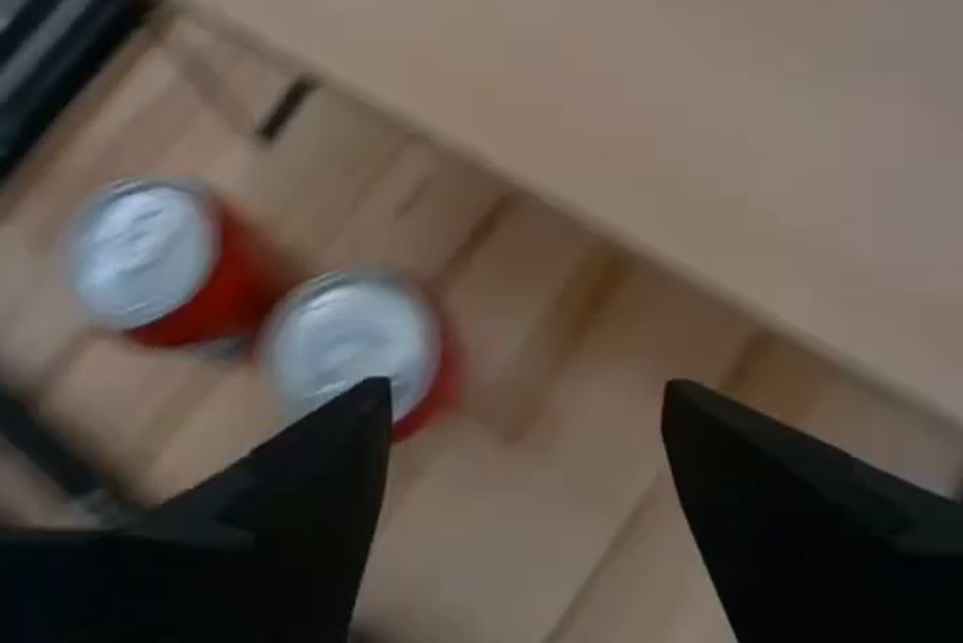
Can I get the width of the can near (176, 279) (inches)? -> 2.9
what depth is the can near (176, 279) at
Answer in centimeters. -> 21.4
